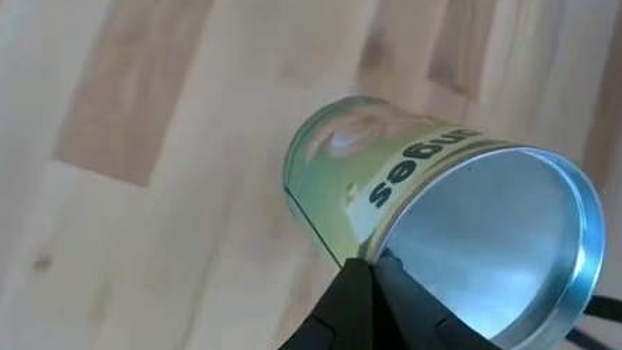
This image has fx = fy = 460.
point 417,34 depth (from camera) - 27.1 centimeters
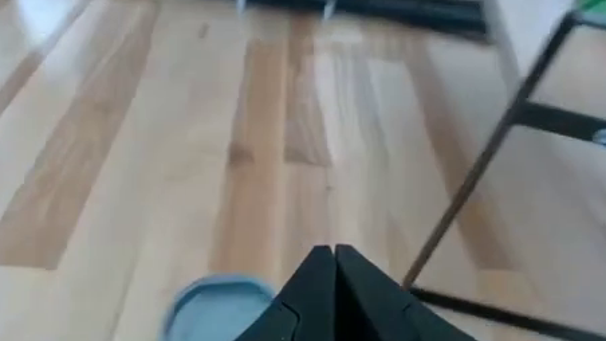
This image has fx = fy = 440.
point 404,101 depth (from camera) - 43.8 centimeters
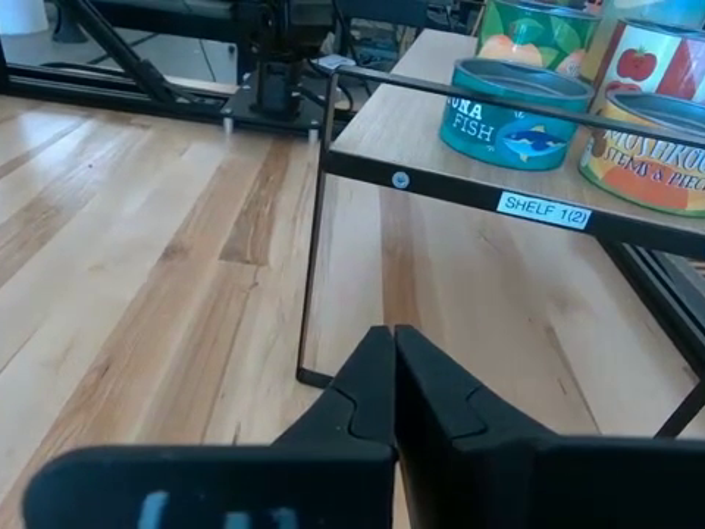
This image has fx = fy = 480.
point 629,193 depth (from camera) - 20.6 centimeters
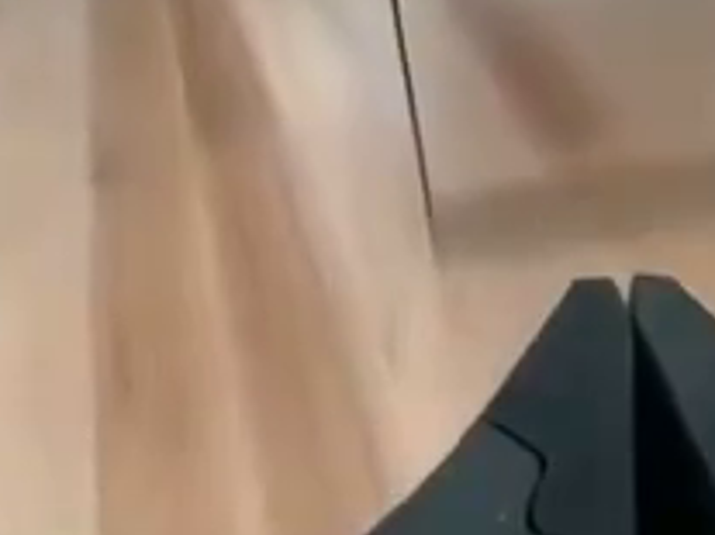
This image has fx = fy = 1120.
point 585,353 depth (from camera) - 8.5 centimeters
